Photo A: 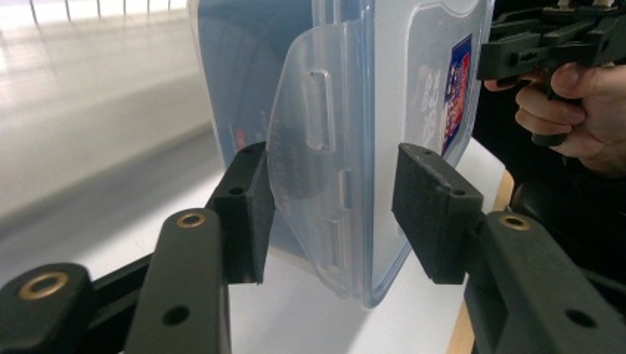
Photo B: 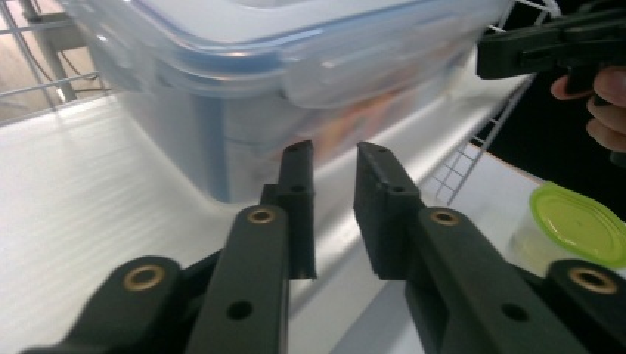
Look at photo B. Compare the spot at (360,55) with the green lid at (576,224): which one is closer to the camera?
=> spot at (360,55)
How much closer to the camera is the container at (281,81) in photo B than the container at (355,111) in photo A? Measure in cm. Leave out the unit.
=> 2.5
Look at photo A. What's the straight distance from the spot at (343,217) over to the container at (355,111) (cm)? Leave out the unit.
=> 4.3
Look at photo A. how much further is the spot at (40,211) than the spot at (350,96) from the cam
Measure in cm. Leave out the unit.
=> 8.9
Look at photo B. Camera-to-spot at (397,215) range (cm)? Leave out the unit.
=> 7.8
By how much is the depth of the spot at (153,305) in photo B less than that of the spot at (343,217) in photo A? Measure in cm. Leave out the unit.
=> 7.5
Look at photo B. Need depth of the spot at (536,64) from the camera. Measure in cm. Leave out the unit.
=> 19.0
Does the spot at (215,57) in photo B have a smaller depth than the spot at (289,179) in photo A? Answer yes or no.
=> yes
